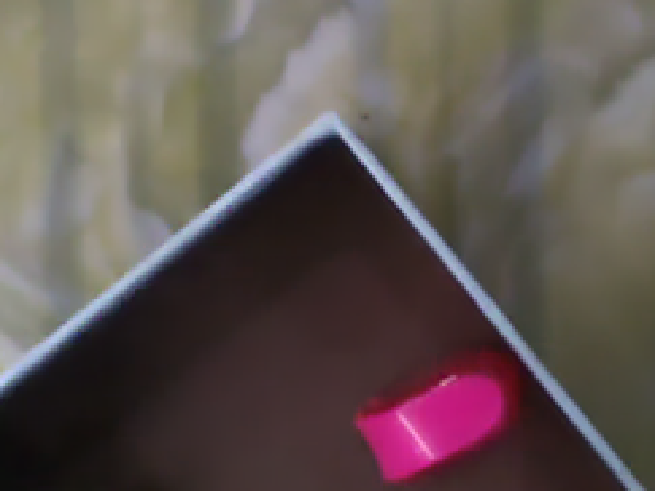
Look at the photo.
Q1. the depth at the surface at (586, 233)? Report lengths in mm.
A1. 311 millimetres.

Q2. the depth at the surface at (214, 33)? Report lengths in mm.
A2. 313 millimetres.

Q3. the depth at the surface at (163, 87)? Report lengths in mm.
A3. 314 millimetres.

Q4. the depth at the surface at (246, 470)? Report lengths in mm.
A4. 316 millimetres.

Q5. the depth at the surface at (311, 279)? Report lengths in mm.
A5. 313 millimetres.

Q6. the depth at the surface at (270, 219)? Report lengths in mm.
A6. 313 millimetres.

